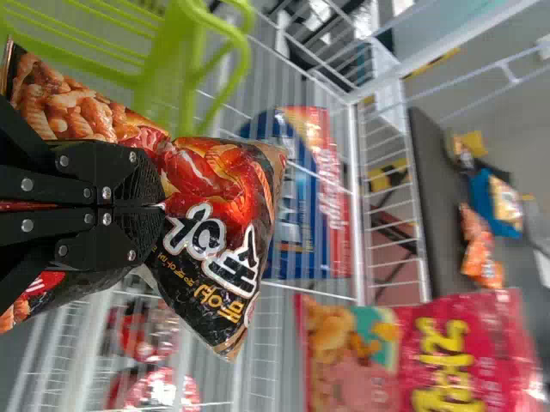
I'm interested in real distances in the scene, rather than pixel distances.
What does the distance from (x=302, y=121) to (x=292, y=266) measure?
0.736ft

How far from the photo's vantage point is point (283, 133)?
51.2cm

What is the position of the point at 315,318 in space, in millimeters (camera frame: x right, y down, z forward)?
(41, 127, 374)

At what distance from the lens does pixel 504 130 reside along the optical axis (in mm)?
1546

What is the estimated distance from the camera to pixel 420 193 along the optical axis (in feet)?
3.863

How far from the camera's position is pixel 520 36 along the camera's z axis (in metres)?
1.625

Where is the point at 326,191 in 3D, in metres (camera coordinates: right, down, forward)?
(0.071, -0.018, 0.508)

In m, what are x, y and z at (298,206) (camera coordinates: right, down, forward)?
(0.029, 0.003, 0.494)

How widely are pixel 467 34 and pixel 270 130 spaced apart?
29.4cm

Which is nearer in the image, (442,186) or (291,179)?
(291,179)

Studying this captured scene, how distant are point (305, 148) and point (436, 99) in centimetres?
166.1

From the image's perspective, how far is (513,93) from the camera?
1.534 m

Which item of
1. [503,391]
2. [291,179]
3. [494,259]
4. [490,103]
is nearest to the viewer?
[503,391]

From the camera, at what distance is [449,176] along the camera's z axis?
4.409 feet

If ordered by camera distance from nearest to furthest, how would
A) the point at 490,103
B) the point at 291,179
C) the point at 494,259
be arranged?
1. the point at 291,179
2. the point at 494,259
3. the point at 490,103

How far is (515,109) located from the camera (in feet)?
5.001

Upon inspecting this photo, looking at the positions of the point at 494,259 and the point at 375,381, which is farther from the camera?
the point at 494,259

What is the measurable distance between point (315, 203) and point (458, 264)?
0.901m

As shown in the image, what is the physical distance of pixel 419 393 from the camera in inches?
11.74

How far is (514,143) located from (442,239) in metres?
0.817

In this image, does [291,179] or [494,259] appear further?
[494,259]

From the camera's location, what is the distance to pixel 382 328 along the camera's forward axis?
336 millimetres

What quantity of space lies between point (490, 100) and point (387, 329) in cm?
168.4
